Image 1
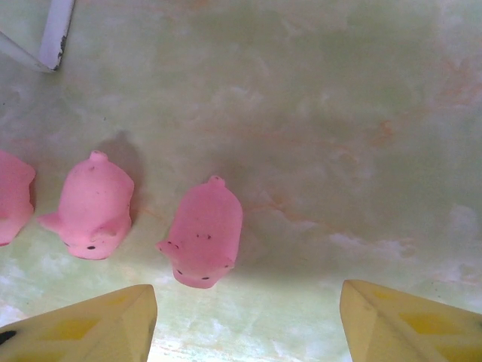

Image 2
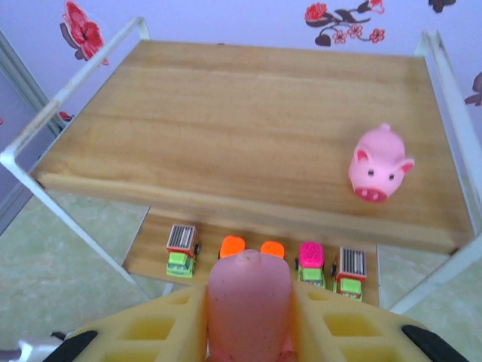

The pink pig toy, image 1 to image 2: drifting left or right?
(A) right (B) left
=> (A) right
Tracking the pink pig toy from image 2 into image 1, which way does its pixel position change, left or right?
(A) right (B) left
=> (B) left
